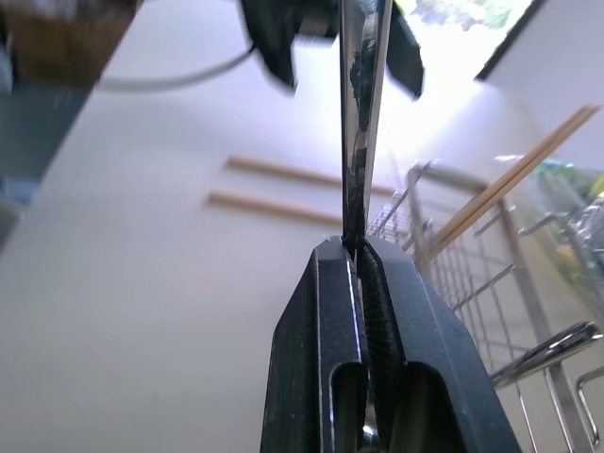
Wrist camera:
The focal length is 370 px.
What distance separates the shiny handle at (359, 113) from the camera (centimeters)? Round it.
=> approximately 8 cm
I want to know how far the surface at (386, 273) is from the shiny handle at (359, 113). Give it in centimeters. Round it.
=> approximately 3 cm
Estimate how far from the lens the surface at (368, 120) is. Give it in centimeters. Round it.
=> approximately 8 cm
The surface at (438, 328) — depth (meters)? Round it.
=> approximately 0.06 m
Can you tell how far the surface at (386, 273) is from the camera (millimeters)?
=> approximately 73 mm
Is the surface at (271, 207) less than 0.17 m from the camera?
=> no
